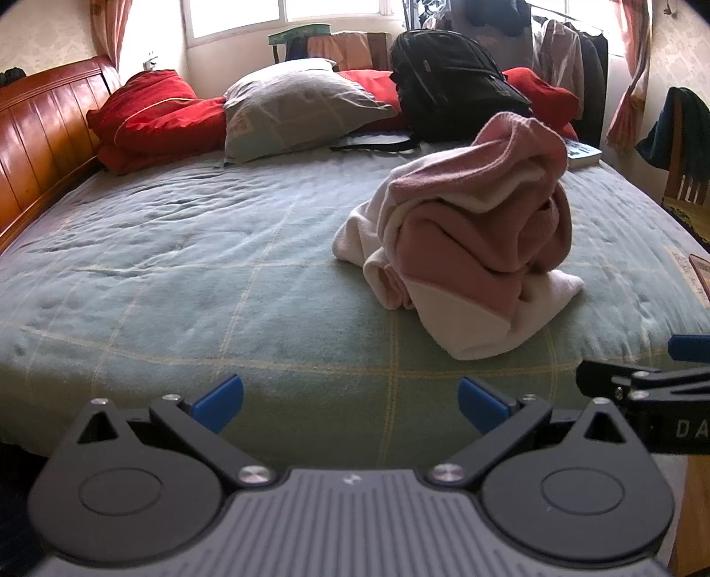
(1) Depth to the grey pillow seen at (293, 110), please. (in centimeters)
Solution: 73.4 centimeters
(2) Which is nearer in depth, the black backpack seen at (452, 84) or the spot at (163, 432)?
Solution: the spot at (163, 432)
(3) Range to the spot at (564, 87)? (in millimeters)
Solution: 1382 millimeters
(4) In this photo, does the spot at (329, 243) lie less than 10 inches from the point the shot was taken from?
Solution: no
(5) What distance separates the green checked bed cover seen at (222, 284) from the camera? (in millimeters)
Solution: 366 millimeters
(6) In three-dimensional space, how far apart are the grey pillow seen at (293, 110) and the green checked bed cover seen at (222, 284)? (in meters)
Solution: 0.590 meters
